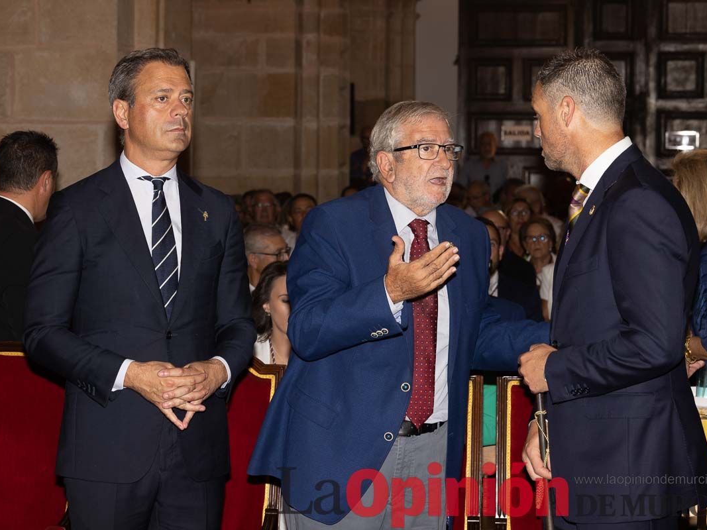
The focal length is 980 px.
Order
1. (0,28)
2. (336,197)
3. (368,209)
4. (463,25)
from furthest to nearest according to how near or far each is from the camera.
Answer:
(463,25), (336,197), (0,28), (368,209)

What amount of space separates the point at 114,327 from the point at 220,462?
0.54m

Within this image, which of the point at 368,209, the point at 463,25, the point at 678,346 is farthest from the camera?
the point at 463,25

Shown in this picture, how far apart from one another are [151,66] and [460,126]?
10664mm

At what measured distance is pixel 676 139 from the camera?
13224 millimetres

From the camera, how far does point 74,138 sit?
5.75 meters

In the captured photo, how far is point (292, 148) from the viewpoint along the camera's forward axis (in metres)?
10.1

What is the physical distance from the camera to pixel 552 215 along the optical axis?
33.8 ft

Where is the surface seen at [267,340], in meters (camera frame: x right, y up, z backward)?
(-0.43, -0.37, -4.87)

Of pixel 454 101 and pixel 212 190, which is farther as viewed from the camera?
pixel 454 101

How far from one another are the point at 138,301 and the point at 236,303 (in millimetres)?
369

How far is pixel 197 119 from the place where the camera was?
9966 mm

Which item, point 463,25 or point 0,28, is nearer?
point 0,28

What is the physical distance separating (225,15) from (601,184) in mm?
7880

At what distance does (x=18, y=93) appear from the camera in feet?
18.9

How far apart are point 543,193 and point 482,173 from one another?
1.02 m

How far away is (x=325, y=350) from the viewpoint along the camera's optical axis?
2900mm

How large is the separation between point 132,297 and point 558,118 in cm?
137

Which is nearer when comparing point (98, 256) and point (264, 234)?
point (98, 256)

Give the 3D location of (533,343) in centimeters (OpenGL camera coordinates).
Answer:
(60, -26, -325)

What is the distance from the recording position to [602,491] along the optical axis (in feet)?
8.95

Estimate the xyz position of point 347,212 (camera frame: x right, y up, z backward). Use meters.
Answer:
(-0.02, 0.16, -3.08)

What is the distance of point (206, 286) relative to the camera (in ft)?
9.94
